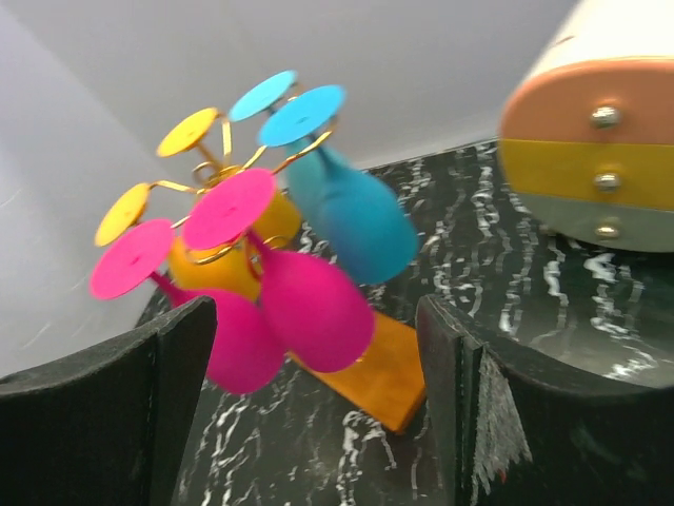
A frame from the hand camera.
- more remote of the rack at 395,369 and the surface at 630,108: rack at 395,369
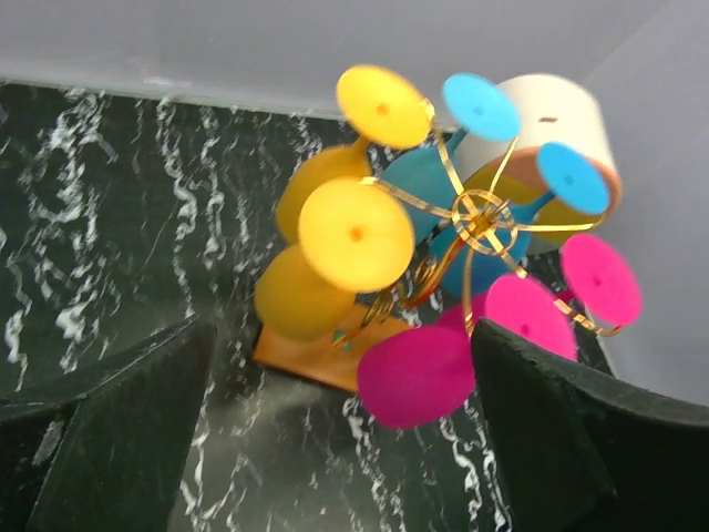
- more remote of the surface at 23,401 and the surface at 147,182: surface at 147,182
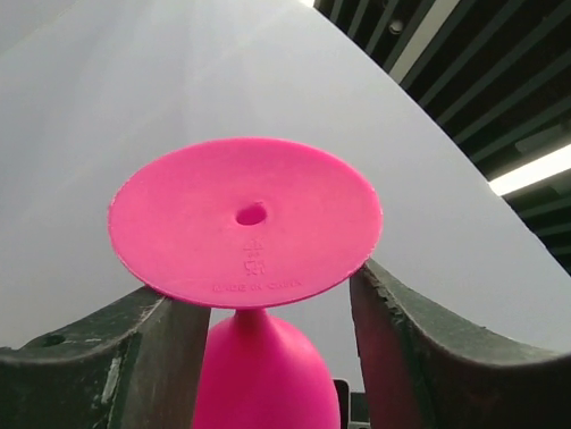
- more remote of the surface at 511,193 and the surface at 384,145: surface at 511,193
